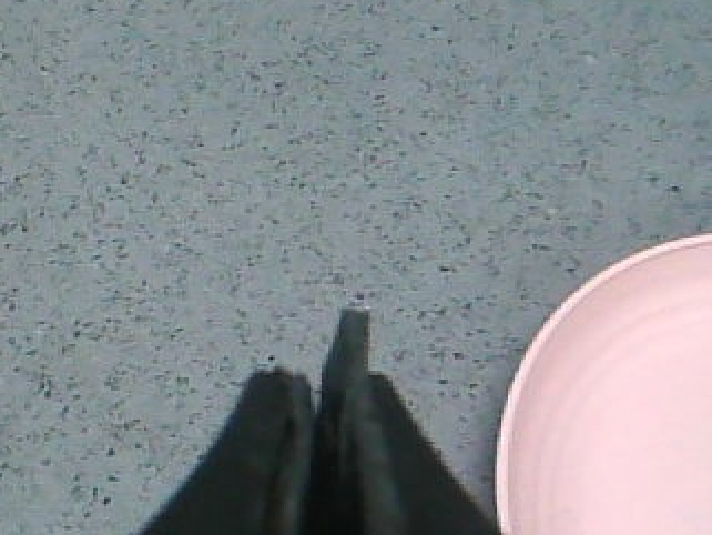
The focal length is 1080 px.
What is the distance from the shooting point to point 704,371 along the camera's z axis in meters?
0.355

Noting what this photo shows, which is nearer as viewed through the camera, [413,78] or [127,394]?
[127,394]

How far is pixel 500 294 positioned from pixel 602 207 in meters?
0.057

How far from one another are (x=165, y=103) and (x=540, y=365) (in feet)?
0.577

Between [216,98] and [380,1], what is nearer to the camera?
[216,98]

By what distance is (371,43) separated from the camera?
436 millimetres

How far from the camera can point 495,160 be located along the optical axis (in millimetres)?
406

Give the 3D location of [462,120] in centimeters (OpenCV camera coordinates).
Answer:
(4.1, -5.6, 41.6)

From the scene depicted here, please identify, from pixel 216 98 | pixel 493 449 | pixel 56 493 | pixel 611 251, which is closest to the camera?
pixel 56 493

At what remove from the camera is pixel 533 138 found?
0.414m

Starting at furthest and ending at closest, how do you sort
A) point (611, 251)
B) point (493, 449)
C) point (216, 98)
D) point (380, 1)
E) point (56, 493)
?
point (380, 1) → point (216, 98) → point (611, 251) → point (493, 449) → point (56, 493)

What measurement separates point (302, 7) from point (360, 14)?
24 mm

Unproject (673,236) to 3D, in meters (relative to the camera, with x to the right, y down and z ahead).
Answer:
(0.113, -0.011, 0.393)

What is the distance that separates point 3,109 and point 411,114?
0.153 m

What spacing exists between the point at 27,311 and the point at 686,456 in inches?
8.33

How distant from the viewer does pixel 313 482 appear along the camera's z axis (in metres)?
0.113

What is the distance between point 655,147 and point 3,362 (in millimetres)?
249

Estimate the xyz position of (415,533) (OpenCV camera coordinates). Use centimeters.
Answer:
(0.5, 2.1, 8.6)

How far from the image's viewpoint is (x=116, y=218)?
1.233ft

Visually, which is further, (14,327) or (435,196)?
(435,196)

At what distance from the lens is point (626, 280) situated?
348mm

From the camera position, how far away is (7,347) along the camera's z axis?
1.127 feet

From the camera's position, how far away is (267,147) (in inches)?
15.76
